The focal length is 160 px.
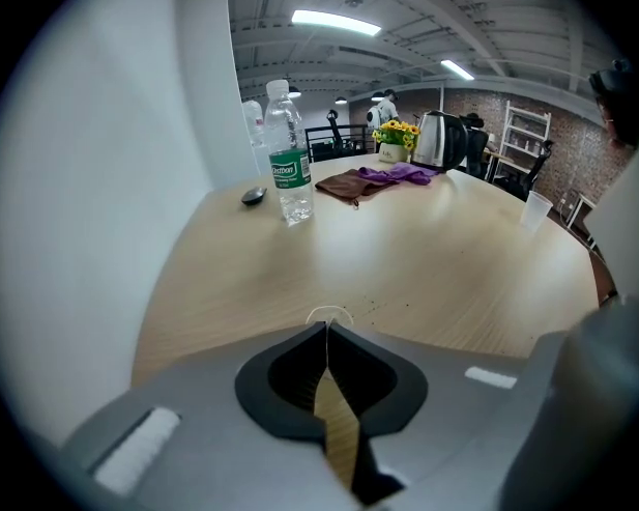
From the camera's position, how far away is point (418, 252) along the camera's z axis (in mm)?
193

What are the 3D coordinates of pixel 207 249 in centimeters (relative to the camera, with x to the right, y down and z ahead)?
(-21.4, -1.0, 26.4)

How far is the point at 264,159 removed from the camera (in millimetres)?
1364

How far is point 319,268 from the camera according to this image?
19.6 cm

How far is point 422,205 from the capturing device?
28.0cm

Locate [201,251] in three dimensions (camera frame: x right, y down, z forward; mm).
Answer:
(-228, -6, 262)

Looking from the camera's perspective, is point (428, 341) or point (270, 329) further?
point (270, 329)

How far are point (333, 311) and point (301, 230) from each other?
0.153 metres

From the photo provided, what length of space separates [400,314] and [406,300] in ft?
0.062

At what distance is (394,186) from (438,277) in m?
0.291

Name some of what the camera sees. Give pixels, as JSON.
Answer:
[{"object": "small clear cup", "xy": [535, 209]}]

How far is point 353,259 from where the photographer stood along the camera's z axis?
200mm

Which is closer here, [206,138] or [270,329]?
[270,329]

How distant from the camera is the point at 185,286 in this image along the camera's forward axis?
0.661 feet

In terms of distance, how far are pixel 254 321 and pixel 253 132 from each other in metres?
1.726

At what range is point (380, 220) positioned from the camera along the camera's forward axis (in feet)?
0.841

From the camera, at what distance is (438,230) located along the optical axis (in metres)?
0.219

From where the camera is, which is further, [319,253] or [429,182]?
[429,182]
